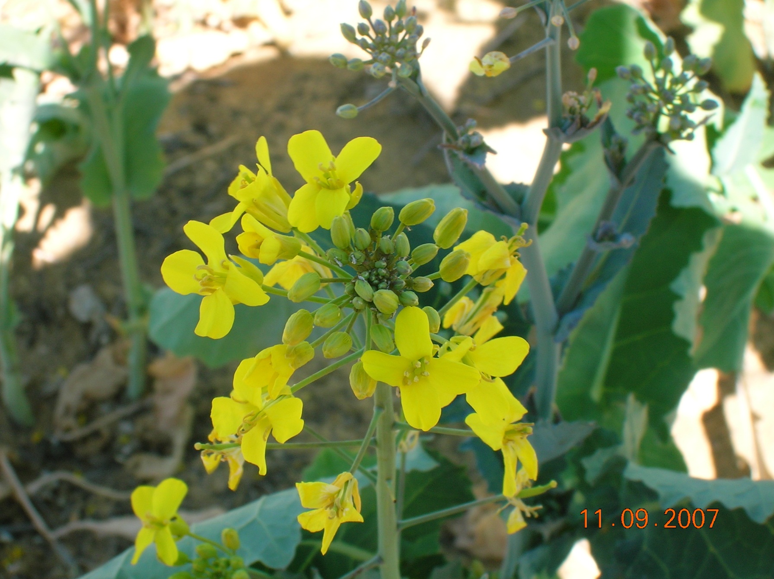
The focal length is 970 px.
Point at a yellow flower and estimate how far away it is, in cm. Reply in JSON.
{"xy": [418, 370], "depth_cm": 16.5}
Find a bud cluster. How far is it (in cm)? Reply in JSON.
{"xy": [667, 94], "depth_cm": 21.1}
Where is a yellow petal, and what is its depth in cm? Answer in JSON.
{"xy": [500, 355], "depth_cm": 16.9}
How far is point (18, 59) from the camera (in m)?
0.312
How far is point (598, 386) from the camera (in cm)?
30.9
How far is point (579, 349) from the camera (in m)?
0.312
